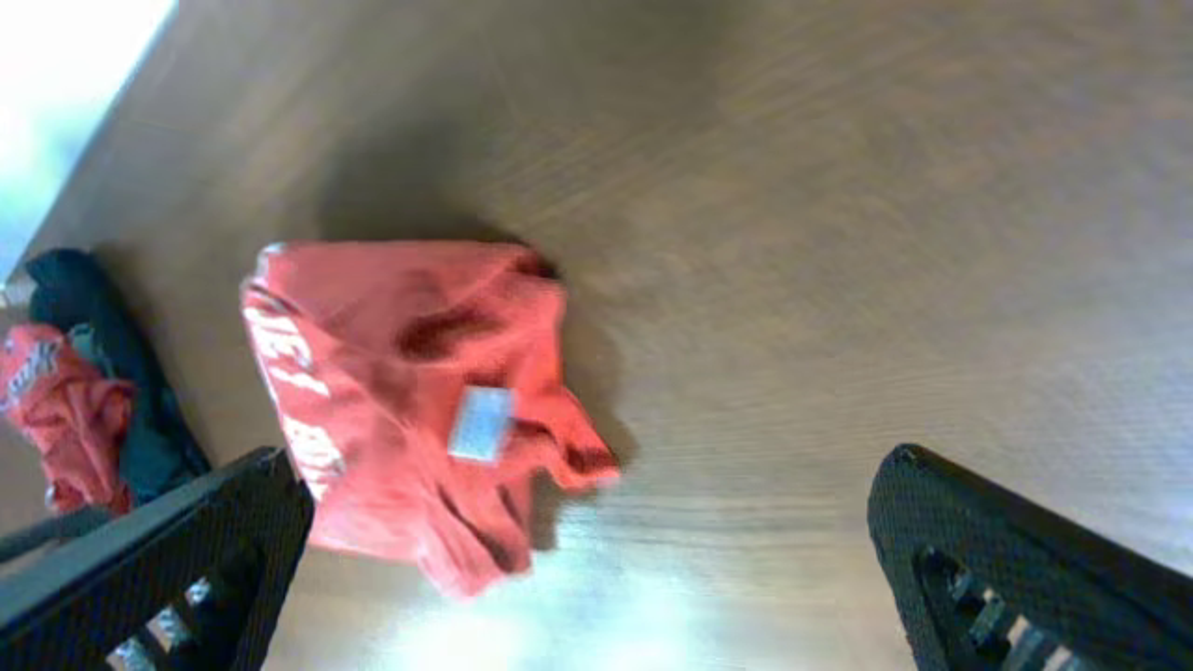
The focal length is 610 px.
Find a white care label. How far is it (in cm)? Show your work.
Location: (481, 420)
Edges: (473, 459), (490, 389)
Size in the image = √((490 - 473)² + (459 - 389)²) = 72 px
True size ≈ 3.4 cm
Depth = focal length × true size / size in the image = 610 × 3.4 / 72 = 28.8 cm
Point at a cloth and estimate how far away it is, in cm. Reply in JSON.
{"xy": [392, 323], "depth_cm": 29.6}
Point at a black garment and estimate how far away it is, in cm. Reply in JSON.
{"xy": [77, 297], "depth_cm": 61.0}
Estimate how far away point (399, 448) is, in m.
0.33
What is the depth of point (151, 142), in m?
0.50
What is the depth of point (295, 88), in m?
0.37
